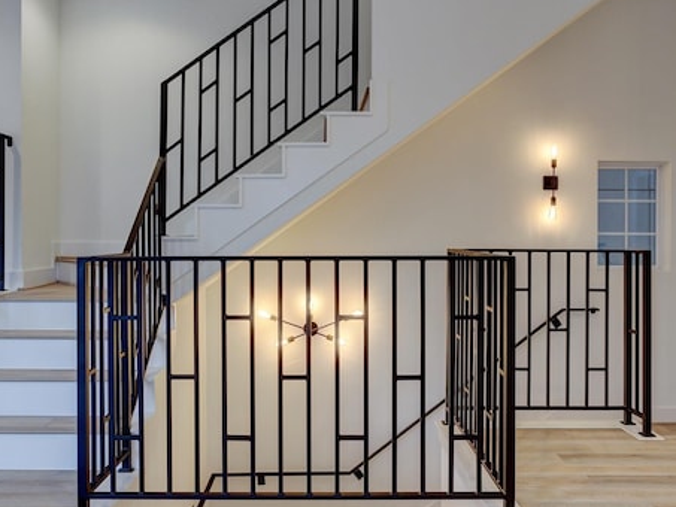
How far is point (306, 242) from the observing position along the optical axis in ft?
16.6

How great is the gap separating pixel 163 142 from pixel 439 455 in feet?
11.0

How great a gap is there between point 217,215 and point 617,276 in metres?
3.40

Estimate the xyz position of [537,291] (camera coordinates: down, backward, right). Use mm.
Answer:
(316, -5168, 1664)

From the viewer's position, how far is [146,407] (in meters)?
3.29

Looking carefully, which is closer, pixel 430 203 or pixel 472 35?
pixel 472 35

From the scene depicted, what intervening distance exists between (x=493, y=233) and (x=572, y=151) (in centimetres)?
94

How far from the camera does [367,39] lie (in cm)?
499

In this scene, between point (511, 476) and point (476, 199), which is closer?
point (511, 476)

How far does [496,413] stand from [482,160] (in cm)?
292

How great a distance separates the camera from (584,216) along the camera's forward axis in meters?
5.14

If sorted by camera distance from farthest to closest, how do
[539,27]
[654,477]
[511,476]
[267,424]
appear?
[267,424] > [539,27] > [654,477] > [511,476]

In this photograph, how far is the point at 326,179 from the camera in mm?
3649

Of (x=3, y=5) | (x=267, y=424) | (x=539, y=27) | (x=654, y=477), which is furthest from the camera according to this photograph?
(x=267, y=424)

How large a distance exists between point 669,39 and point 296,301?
3759mm

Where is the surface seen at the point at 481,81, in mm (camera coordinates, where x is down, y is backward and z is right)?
(-1006, -3601, 835)

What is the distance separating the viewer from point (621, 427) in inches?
145

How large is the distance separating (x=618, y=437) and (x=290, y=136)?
318 centimetres

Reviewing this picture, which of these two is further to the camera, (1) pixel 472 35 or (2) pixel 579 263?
(2) pixel 579 263

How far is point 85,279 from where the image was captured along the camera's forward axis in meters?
2.45

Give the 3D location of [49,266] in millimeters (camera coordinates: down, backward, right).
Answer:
(100, -4857, -2292)

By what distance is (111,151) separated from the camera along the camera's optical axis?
5.01 metres

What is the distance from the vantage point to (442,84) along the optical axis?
360 centimetres
